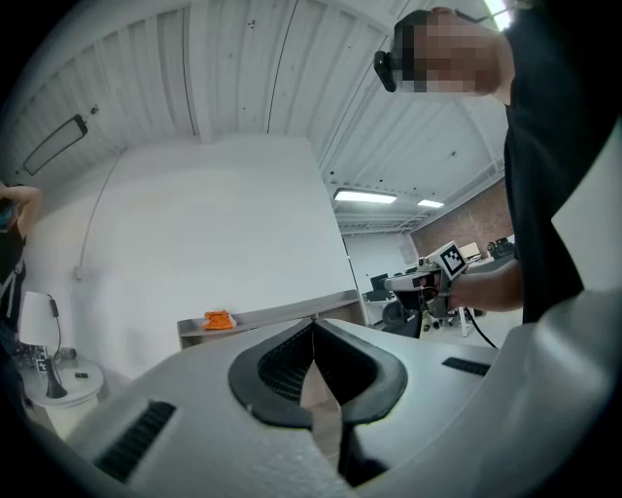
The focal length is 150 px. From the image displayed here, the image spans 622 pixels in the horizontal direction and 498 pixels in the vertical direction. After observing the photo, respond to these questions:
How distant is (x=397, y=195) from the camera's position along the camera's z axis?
2978 mm

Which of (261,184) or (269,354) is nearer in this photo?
(269,354)

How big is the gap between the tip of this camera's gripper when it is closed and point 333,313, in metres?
0.790

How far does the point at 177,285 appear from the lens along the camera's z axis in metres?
0.609

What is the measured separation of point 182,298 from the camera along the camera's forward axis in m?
0.597

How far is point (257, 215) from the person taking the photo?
89.6 centimetres

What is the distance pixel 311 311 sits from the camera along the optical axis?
26.20 inches

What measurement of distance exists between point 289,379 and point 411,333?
143.9 centimetres

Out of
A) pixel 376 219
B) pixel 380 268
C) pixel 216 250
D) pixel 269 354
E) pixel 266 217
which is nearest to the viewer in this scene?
pixel 269 354

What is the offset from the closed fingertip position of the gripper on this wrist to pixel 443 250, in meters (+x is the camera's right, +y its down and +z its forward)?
(0.278, -0.045, 0.143)

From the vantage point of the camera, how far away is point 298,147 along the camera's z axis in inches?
51.00

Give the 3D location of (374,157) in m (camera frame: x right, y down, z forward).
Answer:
(0.938, -1.318, 1.869)

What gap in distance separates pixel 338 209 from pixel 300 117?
2070 millimetres

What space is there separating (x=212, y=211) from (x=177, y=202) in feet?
0.911

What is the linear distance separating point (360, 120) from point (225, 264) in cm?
189.2

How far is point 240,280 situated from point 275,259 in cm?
22.6

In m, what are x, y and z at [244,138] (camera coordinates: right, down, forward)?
(-0.627, -1.022, 1.136)

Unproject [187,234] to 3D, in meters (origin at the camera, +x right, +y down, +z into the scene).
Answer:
(-0.727, -0.069, 0.714)

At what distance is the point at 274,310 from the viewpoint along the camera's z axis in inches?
28.22

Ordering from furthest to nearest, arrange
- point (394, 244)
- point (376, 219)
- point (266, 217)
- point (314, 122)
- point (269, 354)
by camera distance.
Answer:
point (394, 244), point (376, 219), point (314, 122), point (266, 217), point (269, 354)

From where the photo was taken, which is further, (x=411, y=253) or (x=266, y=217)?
(x=411, y=253)

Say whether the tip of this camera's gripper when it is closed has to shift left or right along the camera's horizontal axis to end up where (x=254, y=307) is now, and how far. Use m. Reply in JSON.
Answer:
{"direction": "left", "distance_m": 0.300}

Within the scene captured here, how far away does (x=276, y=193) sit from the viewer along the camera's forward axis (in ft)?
3.290

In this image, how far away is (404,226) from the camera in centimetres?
484.4

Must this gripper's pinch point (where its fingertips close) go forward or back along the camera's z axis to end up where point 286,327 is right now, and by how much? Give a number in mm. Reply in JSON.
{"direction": "back", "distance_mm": 19}

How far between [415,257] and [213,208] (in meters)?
6.538

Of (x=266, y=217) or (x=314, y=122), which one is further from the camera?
(x=314, y=122)
